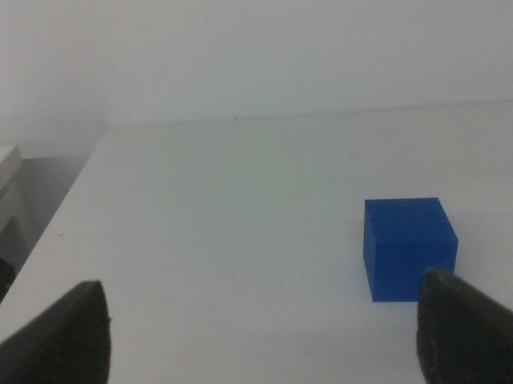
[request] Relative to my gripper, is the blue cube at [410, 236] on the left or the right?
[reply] right
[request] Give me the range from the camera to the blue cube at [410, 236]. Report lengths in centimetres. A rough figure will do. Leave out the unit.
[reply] 31
